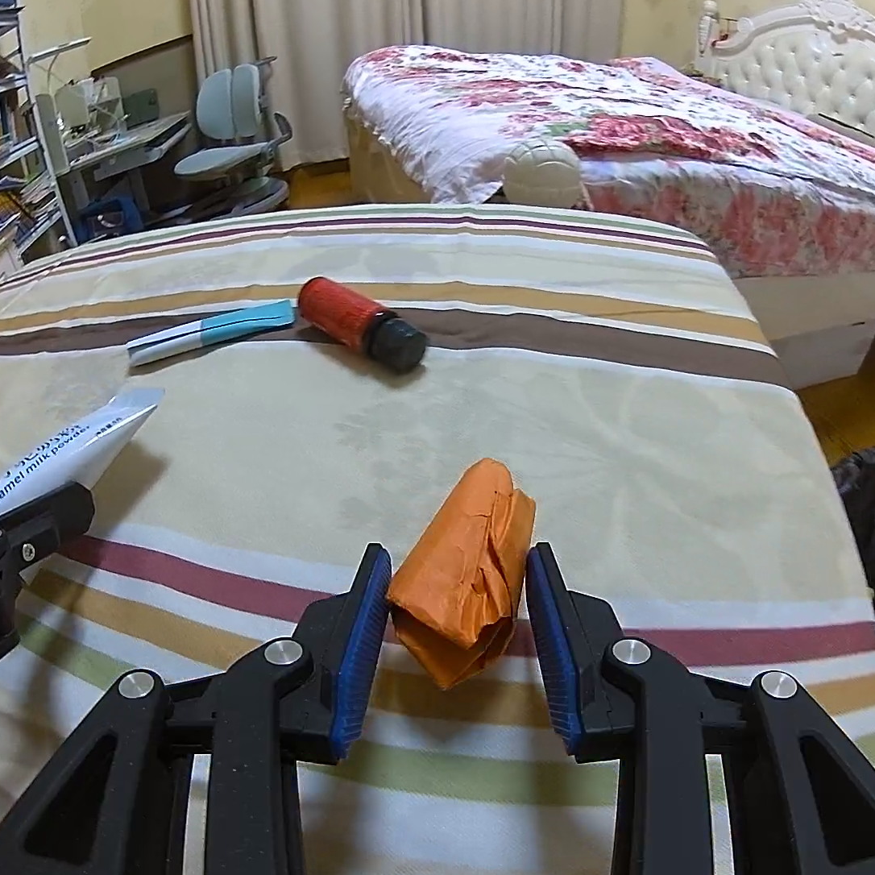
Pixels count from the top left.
Sweeping across the picture rightward, which of the sachet near (72, 457) or the crumpled orange wrapper gets touched last?
The crumpled orange wrapper.
Suppose a bug flipped the camera feed horizontally. Would the crumpled orange wrapper then show up to the left or right of the sachet near (72, 457)?
Left.
